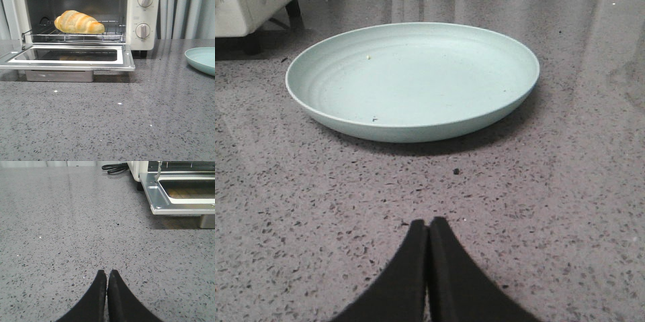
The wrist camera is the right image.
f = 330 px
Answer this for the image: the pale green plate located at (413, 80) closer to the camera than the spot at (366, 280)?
No
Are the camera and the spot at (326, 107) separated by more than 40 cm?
No
